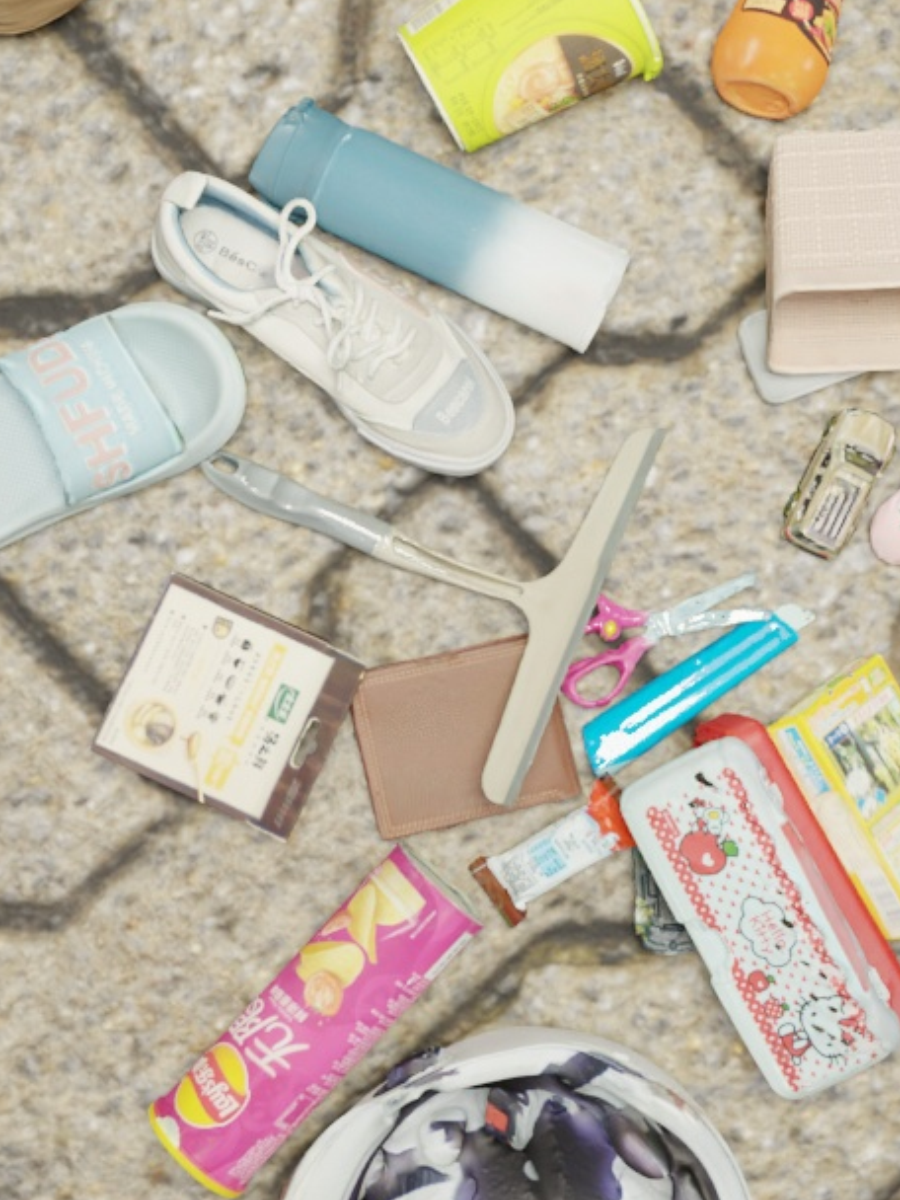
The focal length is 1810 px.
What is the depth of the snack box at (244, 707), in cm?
104.0
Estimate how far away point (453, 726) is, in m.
1.038
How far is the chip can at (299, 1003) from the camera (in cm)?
103.1
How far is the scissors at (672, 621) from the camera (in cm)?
105.5
